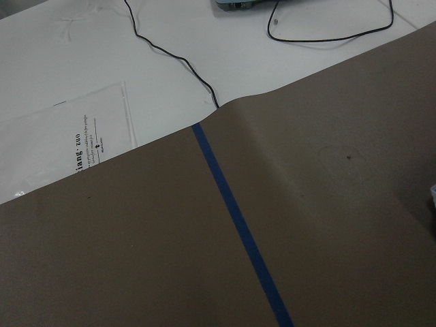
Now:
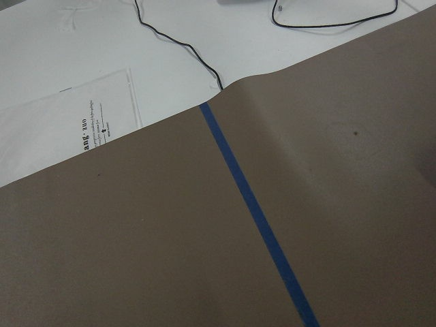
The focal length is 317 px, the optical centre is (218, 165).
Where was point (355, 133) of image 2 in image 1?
[349, 157]
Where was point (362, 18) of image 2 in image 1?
[357, 32]
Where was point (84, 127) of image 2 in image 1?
[78, 143]
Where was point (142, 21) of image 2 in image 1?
[137, 33]
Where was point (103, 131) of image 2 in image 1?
[97, 146]
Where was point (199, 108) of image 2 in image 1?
[191, 129]
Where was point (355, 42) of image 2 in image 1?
[349, 62]
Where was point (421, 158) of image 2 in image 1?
[415, 185]
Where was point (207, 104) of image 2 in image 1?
[200, 125]
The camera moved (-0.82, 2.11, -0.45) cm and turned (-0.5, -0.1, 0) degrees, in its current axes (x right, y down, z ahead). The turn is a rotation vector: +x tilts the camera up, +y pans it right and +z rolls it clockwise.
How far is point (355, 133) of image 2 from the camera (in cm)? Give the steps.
In image 1: (349, 157)
Lens distortion: small
Corrected for the turn = (349, 157) rotated by (0.5, 0.1, 0) degrees = (350, 154)
Shift in y = 154 - 133 = 21 px
Pixels from centre = 154 - 165 = -11 px
Depth = (focal length * move down - pixels from centre * move ahead) / shift = (317 * 2.11 - (-11) * (-0.45)) / 21 = (668.87 - 4.95) / 21 = 663.92 / 21 = 31.6 cm
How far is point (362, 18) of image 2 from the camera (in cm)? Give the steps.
In image 1: (357, 32)
Lens distortion: small
Corrected for the turn = (357, 32) rotated by (0.5, 0.1, 0) degrees = (358, 29)
Shift in y = 29 - 18 = 11 px
Pixels from centre = 29 - 165 = -136 px
Depth = (focal length * move down - pixels from centre * move ahead) / shift = (317 * 2.11 - (-136) * (-0.45)) / 11 = (668.87 - 61.2) / 11 = 607.67 / 11 = 55.2 cm
